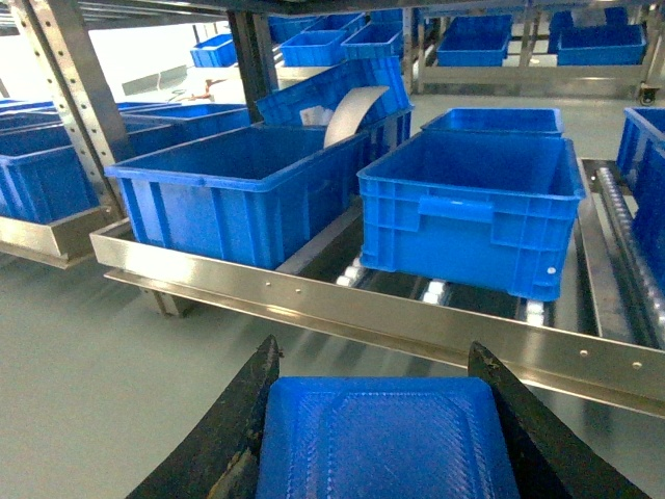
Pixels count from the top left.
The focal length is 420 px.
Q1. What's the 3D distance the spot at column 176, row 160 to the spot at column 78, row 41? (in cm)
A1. 27.3 cm

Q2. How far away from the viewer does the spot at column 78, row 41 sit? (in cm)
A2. 79.7 cm

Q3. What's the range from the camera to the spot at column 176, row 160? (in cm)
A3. 89.6 cm

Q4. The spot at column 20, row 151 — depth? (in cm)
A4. 119.0 cm

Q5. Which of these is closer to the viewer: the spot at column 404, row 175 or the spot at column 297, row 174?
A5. the spot at column 297, row 174

